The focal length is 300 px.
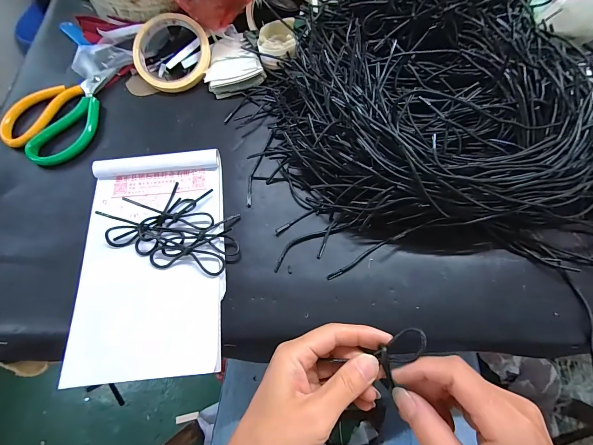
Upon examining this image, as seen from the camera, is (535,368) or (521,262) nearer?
(521,262)

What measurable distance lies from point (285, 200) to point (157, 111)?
20.2cm

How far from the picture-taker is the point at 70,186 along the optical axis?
0.329 meters

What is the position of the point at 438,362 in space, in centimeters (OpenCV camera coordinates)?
(8.7, 8.6, 18.2)

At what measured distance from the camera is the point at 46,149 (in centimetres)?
34.3

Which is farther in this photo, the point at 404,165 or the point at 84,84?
the point at 84,84

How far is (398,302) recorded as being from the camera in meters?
0.276

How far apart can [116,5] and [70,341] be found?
1.281ft

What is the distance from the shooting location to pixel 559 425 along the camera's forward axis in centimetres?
81.4

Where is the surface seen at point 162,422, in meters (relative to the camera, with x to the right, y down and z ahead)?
(-0.385, 0.573, 0.851)

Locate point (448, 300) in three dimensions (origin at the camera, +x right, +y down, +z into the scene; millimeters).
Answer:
(143, 73, 280)

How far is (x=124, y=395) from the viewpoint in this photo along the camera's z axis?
87.8 cm

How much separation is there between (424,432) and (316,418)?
68 millimetres

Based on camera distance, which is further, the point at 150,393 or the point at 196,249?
the point at 150,393

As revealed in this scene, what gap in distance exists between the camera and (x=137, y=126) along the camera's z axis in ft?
1.189

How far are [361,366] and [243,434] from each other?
0.086 metres

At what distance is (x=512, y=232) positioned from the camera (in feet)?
0.968

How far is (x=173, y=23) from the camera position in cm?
37.2

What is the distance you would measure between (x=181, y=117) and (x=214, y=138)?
53mm

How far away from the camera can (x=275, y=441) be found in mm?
168

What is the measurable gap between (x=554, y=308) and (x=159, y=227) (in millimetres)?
378

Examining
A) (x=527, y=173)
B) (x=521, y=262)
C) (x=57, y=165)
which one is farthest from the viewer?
(x=57, y=165)

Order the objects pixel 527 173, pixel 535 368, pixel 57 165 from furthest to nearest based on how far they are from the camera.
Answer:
pixel 535 368 > pixel 57 165 > pixel 527 173
